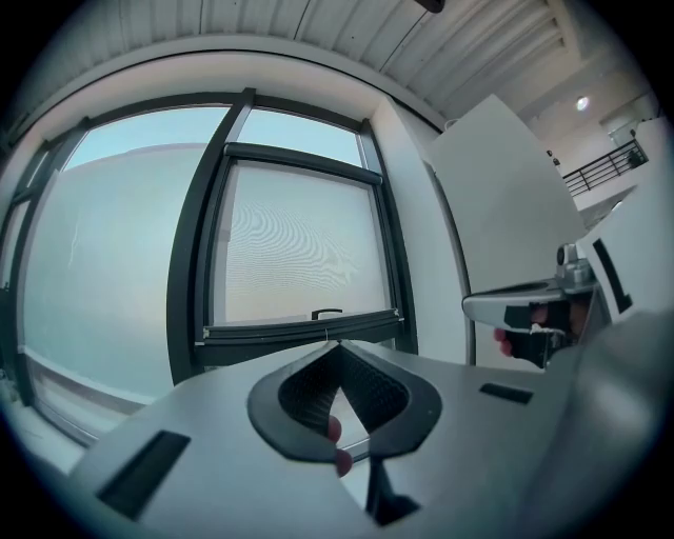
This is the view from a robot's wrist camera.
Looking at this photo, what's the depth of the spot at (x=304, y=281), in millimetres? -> about 655 mm
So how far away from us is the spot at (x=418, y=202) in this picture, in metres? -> about 0.691 m
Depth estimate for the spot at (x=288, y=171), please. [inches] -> about 28.6 in
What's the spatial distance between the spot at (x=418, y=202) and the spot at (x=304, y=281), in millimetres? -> about 650 mm
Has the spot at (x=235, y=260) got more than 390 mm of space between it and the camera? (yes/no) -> yes
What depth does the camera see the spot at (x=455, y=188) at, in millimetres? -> about 507 mm
